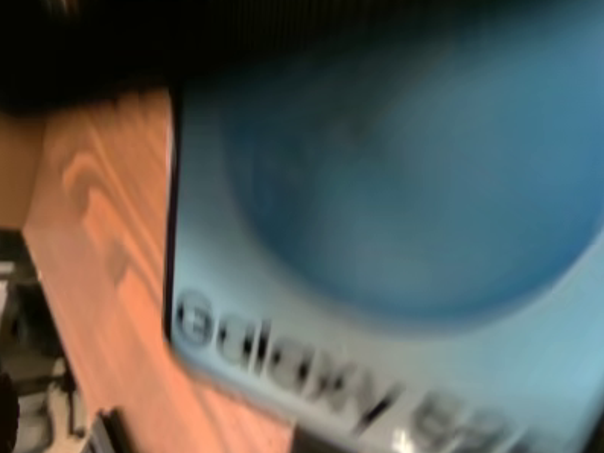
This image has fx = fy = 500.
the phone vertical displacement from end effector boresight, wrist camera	Up 5 centimetres.
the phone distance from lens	6 centimetres.
